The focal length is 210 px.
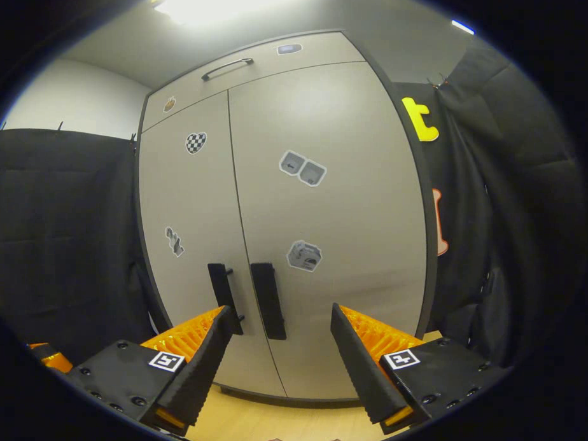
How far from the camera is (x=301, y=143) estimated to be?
10.32 inches

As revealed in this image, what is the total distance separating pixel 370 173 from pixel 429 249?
0.449ft

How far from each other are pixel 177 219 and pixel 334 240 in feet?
0.87

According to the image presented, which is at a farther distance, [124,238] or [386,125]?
[124,238]

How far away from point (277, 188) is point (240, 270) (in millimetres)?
149

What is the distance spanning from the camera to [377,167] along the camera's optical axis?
23.9 centimetres

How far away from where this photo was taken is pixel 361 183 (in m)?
0.25

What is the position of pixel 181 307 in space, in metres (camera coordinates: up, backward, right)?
(-0.201, -0.340, -0.226)

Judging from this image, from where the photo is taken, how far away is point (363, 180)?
24.5 centimetres

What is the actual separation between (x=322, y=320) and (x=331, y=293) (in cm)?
5.4

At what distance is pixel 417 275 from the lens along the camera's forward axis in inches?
9.11

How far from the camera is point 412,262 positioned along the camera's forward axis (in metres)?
0.23

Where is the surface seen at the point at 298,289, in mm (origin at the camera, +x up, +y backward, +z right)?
(-111, -276, 7)

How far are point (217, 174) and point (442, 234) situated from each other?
871mm

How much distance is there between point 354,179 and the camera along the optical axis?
24.8 centimetres

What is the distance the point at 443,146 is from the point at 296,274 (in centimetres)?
93.0

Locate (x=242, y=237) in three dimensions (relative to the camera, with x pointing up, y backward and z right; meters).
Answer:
(-0.029, -0.292, -0.075)

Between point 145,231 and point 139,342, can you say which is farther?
point 139,342

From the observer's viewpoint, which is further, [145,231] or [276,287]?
[145,231]

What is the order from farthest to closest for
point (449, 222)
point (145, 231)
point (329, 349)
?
point (449, 222), point (145, 231), point (329, 349)

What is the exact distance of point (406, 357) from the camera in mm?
62

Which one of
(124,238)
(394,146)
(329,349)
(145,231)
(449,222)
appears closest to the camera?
(394,146)

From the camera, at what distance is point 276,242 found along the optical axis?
0.28 metres
